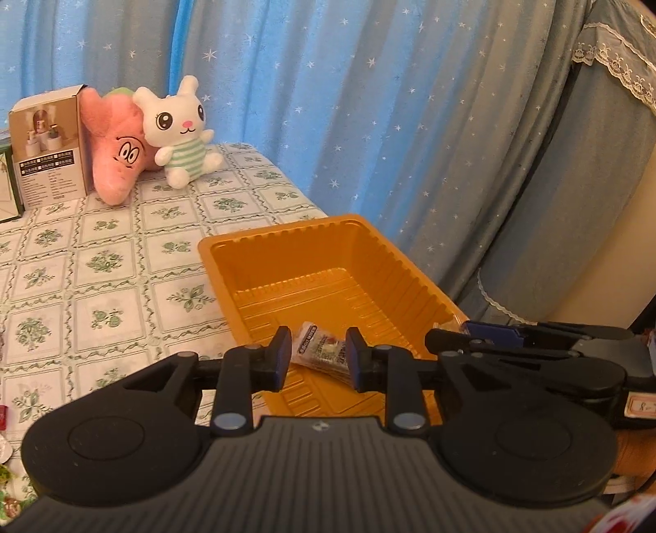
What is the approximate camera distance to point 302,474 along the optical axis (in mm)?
46

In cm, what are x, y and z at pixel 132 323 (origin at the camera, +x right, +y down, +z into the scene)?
(-19.4, 6.7, 27.0)

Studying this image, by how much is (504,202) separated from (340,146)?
2.262ft

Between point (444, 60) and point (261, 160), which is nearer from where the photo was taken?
point (261, 160)

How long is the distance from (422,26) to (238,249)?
791mm

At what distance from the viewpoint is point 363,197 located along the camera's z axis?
953 millimetres

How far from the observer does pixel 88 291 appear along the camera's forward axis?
0.278 metres

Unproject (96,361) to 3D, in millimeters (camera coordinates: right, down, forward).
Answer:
(-216, 99, 225)

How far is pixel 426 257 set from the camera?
1180 millimetres

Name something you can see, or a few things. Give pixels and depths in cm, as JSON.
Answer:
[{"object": "tray", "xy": [287, 254], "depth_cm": 35.6}]

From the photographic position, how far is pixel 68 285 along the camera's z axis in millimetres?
273

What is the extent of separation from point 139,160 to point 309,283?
36.4cm

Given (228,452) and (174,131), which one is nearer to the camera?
(228,452)

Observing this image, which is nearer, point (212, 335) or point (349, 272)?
point (212, 335)

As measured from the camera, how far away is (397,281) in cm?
34.7

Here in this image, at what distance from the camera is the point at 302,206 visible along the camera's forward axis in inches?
19.82

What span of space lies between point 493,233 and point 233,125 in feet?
3.377

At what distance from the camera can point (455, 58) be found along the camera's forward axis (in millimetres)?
713
